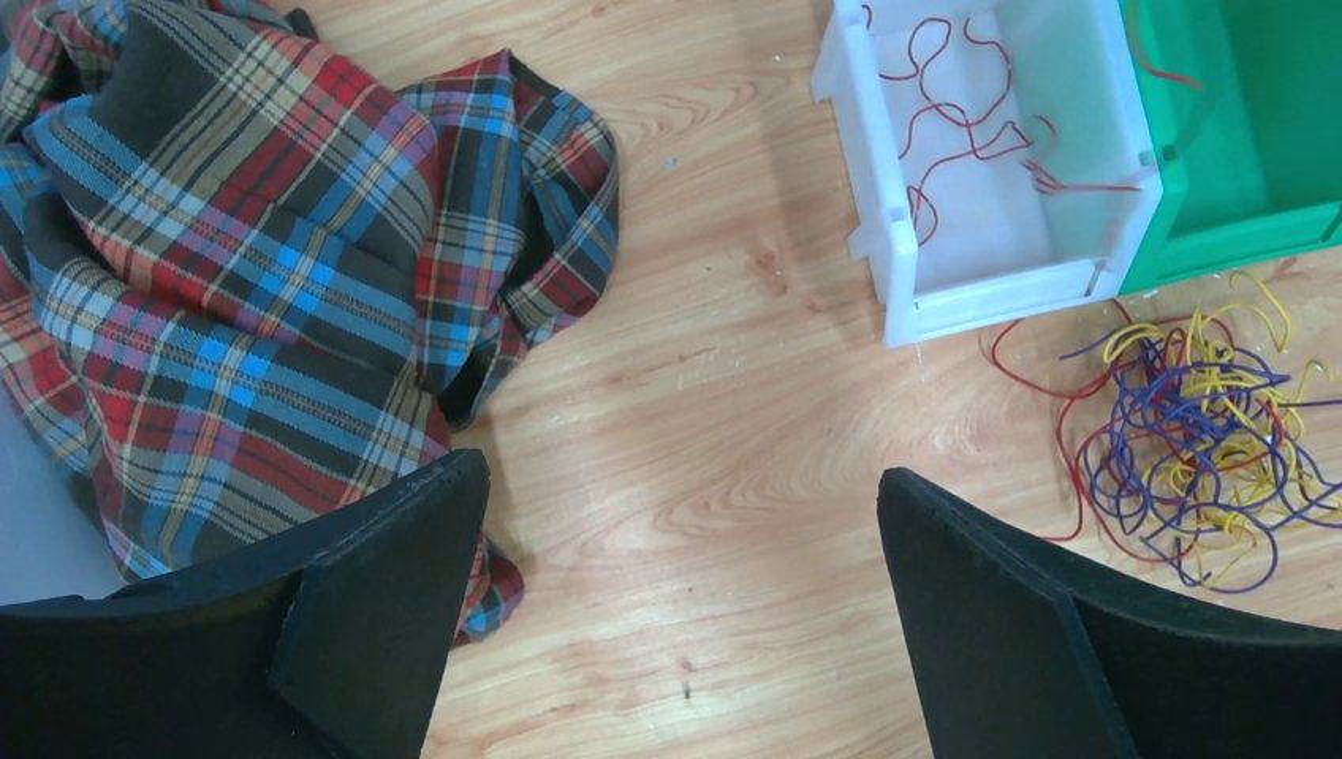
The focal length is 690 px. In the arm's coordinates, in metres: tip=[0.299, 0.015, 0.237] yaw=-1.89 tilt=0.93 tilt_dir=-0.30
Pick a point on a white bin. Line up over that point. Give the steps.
White bin: pixel (1078, 233)
Spot straight below the gripper: (694, 442)
Error right in the image ≈ 0.194 m
Error up in the image ≈ 0.111 m
Image right, in the arm's axes = (cos(yaw), sin(yaw)) = (cos(-1.89), sin(-1.89)) = (-0.314, -0.949)
Image up, in the arm's axes = (-sin(yaw), cos(yaw)) = (0.949, -0.314)
Move = error right * image right + error up * image up = 0.194 * (-0.314, -0.949) + 0.111 * (0.949, -0.314) = (0.044, -0.219) m
New position = tip + move = (0.299, 0.015) + (0.044, -0.219) = (0.343, -0.204) m
Length of the move = sqrt(0.044^2 + (-0.219)^2) = 0.223 m
Lined up already (within 0.02 m)? 0.223 >= 0.02, so no
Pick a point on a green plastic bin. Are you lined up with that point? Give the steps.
Green plastic bin: pixel (1251, 166)
Spot straight below the gripper: (694, 442)
Error right in the image ≈ 0.303 m
Error up in the image ≈ 0.158 m
Image right, in the arm's axes = (cos(yaw), sin(yaw)) = (cos(-1.89), sin(-1.89)) = (-0.314, -0.949)
Image up, in the arm's axes = (-sin(yaw), cos(yaw)) = (0.949, -0.314)
Move = error right * image right + error up * image up = 0.303 * (-0.314, -0.949) + 0.158 * (0.949, -0.314) = (0.055, -0.337) m
New position = tip + move = (0.299, 0.015) + (0.055, -0.337) = (0.354, -0.322) m
Length of the move = sqrt(0.055^2 + (-0.337)^2) = 0.341 m
Lined up (within 0.02 m)? 0.341 >= 0.02, so no
